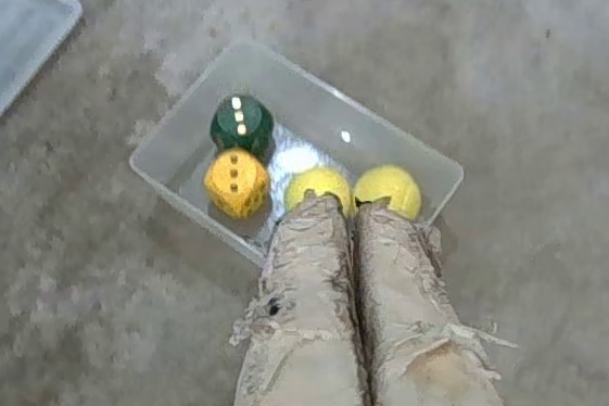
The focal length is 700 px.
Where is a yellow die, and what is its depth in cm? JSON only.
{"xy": [235, 178], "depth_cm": 66.9}
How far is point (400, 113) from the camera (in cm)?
74.2
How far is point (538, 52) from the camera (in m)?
0.757
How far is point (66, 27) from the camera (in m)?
0.792
